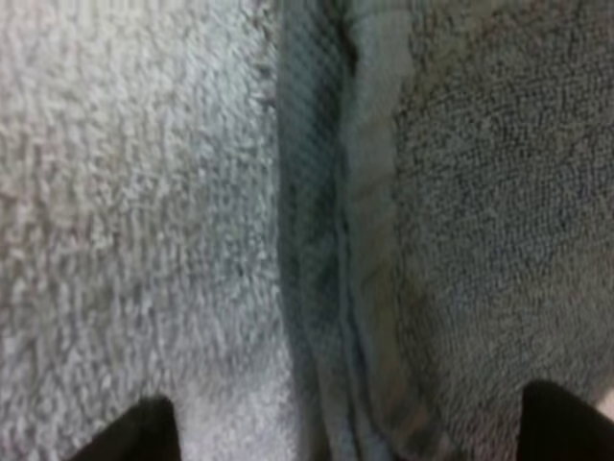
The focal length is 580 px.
> Give me the depth of the spot at (x=578, y=444). I need it in mm.
77
> What is the Euclidean distance between the spot at (x=578, y=444) and the spot at (x=541, y=401), in mm?
8
> Estimate the distance from the camera to the spot at (x=556, y=399). I need it in mm.
84
> Depth to the spot at (x=541, y=401), please. I need it in mm.
85
